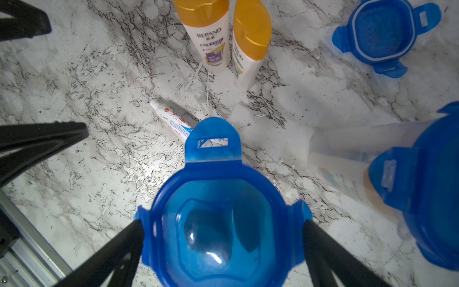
horizontal and vertical fingertip correction for the white bottle at (204,15) = left: 1.6 cm, up: 11.2 cm
depth at the white bottle at (204,15) = 12.5 cm
